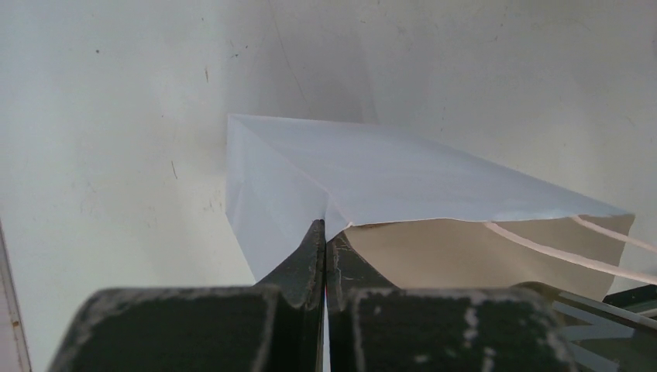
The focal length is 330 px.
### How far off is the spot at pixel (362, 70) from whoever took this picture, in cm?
46.9 cm.

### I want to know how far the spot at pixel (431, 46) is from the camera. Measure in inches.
18.6 in.

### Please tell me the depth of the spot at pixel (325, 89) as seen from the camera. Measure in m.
0.468 m.

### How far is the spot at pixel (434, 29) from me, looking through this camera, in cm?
47.3 cm.

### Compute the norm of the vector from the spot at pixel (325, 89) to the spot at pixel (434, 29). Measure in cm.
17.8 cm.

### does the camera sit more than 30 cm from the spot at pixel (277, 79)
Yes.

